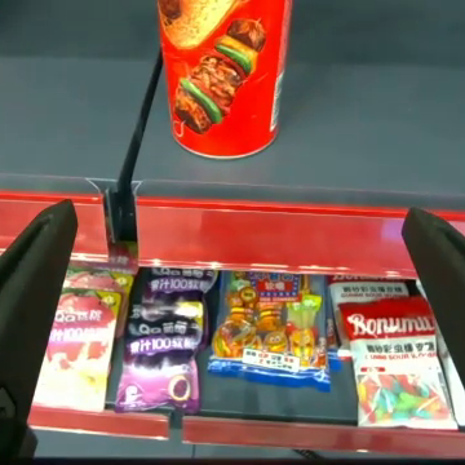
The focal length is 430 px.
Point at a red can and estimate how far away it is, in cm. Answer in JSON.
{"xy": [225, 36], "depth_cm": 18.8}
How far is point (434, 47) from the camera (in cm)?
32.4
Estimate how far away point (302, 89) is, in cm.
28.5
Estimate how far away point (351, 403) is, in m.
0.549
